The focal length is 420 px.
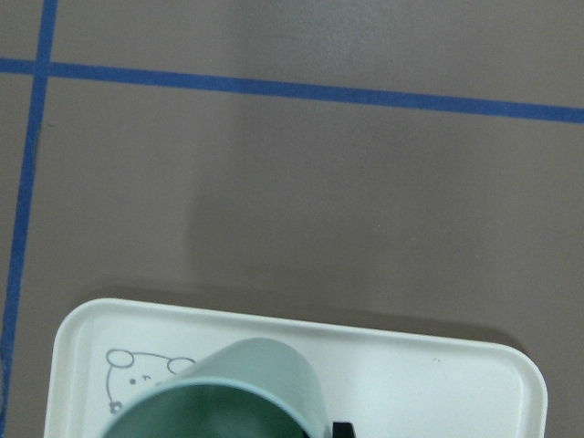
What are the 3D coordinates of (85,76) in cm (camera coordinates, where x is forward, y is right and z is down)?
(28.3, -13.9, -9.5)

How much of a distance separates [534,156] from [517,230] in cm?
4.9

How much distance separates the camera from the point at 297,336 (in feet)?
0.894

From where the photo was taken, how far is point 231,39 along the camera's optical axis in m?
0.279

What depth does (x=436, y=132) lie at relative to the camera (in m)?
0.273

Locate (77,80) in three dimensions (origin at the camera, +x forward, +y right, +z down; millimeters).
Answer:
(283, -145, -92)

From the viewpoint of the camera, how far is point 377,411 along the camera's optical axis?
271 millimetres

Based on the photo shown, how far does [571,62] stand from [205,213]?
0.256 m

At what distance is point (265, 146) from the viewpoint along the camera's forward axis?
27.8cm

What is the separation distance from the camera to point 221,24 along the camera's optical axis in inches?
10.99

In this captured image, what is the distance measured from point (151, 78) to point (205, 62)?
1.49 inches

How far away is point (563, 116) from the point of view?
0.270 metres

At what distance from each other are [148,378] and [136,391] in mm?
12

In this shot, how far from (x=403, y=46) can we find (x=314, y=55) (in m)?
0.058

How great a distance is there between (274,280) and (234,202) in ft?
0.191

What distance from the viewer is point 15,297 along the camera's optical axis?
285 millimetres

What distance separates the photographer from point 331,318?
276 millimetres

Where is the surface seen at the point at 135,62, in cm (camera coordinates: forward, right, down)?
(28.2, -10.5, -10.4)
